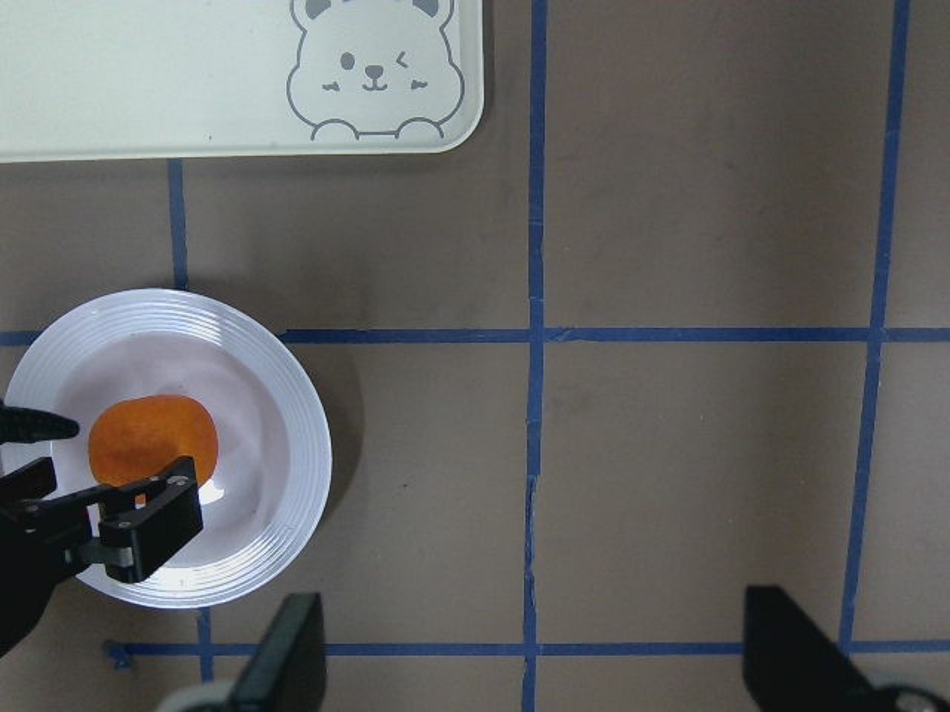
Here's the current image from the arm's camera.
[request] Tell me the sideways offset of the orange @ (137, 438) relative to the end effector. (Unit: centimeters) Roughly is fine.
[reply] Left by 23 centimeters.
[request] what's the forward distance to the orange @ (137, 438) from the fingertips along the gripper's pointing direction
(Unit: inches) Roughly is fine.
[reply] 11 inches.
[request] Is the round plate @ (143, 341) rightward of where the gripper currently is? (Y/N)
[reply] N.
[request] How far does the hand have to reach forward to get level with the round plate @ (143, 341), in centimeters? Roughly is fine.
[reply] 31 centimeters.
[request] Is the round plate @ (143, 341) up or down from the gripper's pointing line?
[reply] Up.
